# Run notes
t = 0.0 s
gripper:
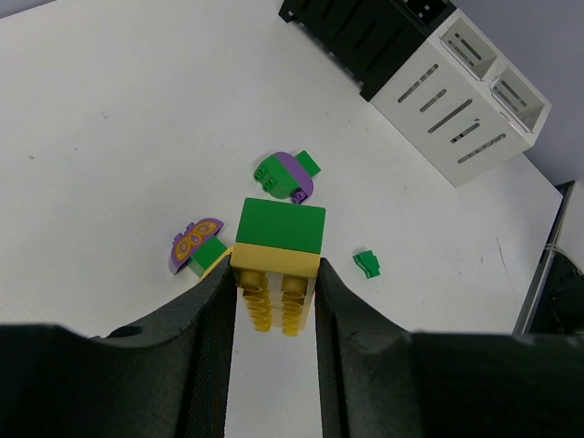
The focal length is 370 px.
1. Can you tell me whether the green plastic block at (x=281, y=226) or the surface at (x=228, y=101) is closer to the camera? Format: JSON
{"result": "green plastic block at (x=281, y=226)"}
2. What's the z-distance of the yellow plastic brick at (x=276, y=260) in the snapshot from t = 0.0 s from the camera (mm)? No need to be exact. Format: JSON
{"result_mm": 129}
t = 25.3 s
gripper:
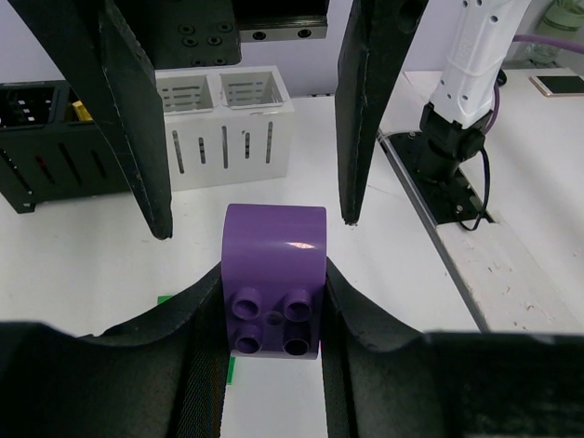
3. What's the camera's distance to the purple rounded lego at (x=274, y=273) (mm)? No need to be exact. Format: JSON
{"result_mm": 110}
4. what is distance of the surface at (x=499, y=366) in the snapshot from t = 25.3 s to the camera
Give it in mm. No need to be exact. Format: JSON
{"result_mm": 32}
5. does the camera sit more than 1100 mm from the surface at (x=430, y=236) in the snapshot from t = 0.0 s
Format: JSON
{"result": false}
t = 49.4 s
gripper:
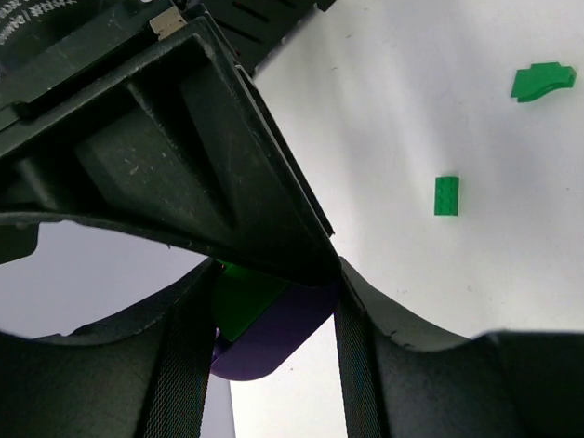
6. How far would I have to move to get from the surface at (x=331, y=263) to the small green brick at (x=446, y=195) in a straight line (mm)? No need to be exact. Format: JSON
{"result_mm": 216}
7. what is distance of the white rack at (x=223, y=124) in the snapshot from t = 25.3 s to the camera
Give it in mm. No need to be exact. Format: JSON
{"result_mm": 464}
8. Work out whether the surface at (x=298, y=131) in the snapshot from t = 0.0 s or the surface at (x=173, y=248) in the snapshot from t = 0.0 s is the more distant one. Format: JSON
{"result": "surface at (x=298, y=131) in the snapshot from t = 0.0 s"}
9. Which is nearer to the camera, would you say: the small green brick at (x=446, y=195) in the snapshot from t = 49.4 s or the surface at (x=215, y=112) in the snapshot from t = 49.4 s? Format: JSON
{"result": "surface at (x=215, y=112) in the snapshot from t = 49.4 s"}
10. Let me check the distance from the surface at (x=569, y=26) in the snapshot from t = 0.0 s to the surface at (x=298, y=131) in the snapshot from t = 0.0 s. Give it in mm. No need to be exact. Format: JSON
{"result_mm": 450}
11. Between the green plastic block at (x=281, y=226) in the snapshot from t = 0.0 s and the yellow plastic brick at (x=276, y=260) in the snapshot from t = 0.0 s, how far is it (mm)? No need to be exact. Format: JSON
{"result_mm": 14}
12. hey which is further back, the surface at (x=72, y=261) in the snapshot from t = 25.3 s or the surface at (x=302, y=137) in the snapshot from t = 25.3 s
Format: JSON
{"result": "surface at (x=302, y=137) in the snapshot from t = 25.3 s"}
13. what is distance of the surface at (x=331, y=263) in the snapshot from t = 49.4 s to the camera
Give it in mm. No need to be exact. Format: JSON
{"result_mm": 111}
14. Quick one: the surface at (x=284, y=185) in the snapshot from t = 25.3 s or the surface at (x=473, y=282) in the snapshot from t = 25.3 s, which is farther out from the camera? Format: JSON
{"result": "surface at (x=284, y=185) in the snapshot from t = 25.3 s"}
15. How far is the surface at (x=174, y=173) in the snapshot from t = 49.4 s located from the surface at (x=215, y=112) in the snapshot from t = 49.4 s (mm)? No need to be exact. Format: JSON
{"result_mm": 21}
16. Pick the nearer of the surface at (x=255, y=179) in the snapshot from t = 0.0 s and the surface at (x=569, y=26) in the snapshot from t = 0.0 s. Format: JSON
{"result": "surface at (x=255, y=179) in the snapshot from t = 0.0 s"}
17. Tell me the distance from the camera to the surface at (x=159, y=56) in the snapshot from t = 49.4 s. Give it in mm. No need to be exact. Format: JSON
{"result_mm": 87}
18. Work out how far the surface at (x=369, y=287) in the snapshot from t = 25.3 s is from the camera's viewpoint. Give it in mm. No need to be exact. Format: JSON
{"result_mm": 478}
